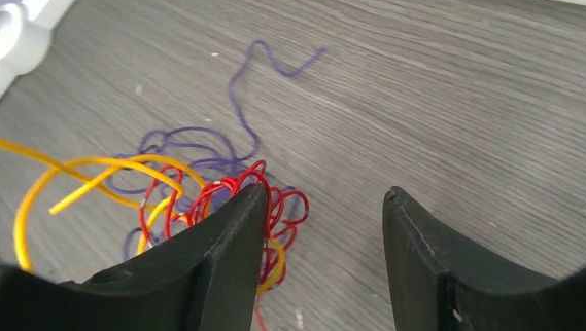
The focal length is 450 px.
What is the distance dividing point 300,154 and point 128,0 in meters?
0.220

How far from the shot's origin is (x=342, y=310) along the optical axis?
209 millimetres

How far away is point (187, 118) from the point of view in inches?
11.50

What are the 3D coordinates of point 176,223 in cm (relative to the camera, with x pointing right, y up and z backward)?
(-6.9, -3.4, -27.4)

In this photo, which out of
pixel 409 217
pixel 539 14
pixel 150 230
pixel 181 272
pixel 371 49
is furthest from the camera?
pixel 150 230

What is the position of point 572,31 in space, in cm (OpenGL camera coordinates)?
(12.3, 5.9, -18.2)

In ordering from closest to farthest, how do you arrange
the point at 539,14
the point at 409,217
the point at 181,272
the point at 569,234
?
the point at 181,272
the point at 409,217
the point at 569,234
the point at 539,14

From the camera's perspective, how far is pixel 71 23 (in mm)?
395

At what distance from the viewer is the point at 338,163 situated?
22.7 cm

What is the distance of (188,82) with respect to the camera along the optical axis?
0.984ft

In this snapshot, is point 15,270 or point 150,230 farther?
point 150,230

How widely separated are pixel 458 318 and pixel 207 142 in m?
0.233

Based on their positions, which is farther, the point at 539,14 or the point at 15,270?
the point at 539,14

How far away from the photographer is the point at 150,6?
1.125 ft

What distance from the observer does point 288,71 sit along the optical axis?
0.258 m

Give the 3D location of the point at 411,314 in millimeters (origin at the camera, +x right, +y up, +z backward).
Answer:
(25, -32, -95)

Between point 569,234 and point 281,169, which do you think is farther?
point 281,169

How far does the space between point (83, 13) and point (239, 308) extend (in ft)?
1.199

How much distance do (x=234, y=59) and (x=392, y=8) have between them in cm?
10.6

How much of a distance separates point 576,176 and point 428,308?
130mm

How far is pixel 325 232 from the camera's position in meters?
0.222

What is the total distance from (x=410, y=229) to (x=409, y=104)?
126 millimetres

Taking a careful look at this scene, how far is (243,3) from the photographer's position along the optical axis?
11.49 inches
